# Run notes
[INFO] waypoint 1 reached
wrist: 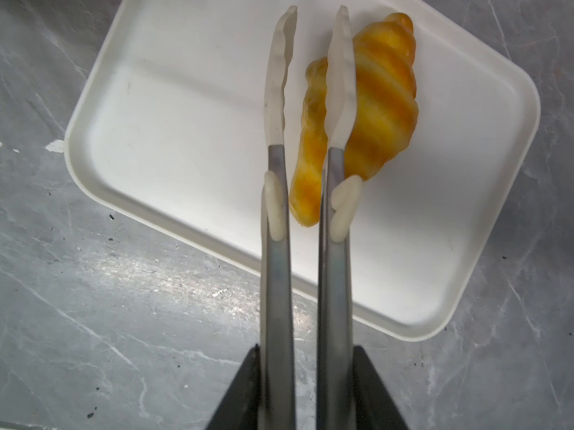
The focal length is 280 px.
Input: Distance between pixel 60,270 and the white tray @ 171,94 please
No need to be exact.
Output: 142 mm
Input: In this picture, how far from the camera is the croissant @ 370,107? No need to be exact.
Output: 154 mm
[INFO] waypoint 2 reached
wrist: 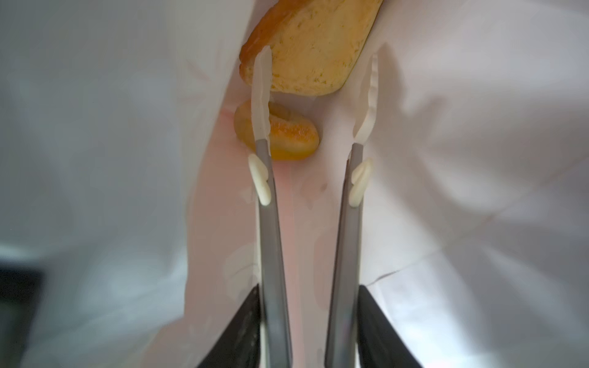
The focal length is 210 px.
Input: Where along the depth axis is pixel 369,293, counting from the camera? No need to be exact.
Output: 79 mm
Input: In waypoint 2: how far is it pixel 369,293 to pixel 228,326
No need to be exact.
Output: 51 mm
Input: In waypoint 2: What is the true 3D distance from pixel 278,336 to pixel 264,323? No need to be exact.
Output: 7 mm
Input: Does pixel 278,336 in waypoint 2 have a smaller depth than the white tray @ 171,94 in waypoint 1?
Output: yes
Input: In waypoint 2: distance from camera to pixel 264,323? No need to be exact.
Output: 79 mm
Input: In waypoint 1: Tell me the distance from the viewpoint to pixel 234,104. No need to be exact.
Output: 199 mm
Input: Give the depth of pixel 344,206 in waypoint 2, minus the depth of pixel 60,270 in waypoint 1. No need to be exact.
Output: -115 mm
